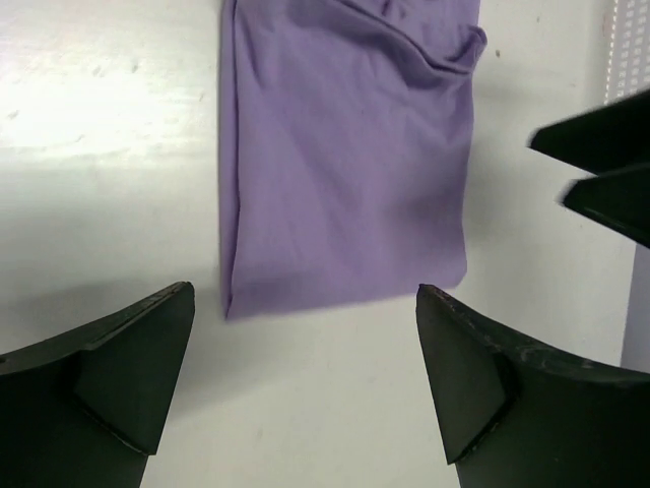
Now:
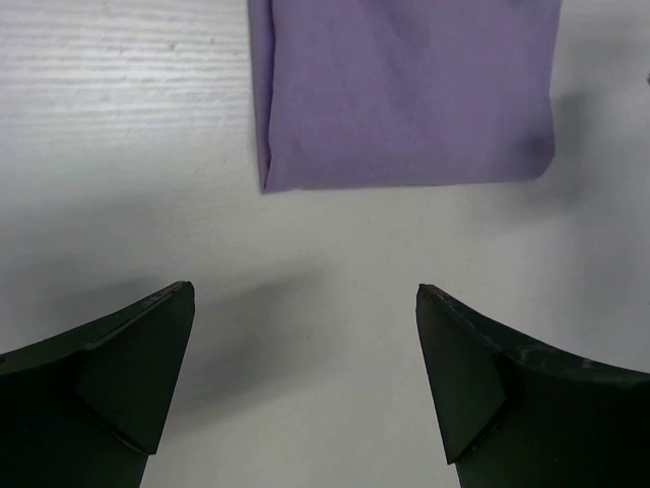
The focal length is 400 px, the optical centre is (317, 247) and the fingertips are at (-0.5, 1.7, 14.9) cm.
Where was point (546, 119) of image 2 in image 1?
[459, 244]
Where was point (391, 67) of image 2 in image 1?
[332, 224]
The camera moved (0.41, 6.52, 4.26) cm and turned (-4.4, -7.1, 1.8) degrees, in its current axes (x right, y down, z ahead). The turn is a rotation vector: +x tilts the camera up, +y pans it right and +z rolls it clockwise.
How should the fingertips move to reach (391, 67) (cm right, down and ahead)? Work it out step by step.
Same point in image 1: (332, 224)
Lens distortion: small
With the camera's turn undone = (332, 224) rotated by (4.4, 7.1, -1.8) degrees = (381, 191)
Disparity in y = 191 - 67 = 124 px
Pixels from centre = 191 - 247 = -56 px
Depth = (focal length × move down - pixels from centre × move ahead) / disparity = (400 × 6.52 - (-56) × 4.26) / 124 = (2608 - (-238.56)) / 124 = 2846.56 / 124 = 23.0 cm
Right of the camera = (x - centre x) × depth / focal length = (391 - 317) × 23.0 / 400 = 4.3 cm
Down from the camera = (y - centre y) × depth / focal length = (67 - 247) × 23.0 / 400 = -10.3 cm
Offset = (right, down, depth) - fingertips = (4.3, -10.3, 23.0) - (-0.5, 1.7, 14.9) = (4.8, -12.0, 8.1) cm
If I closed now, would that point be between the fingertips? no
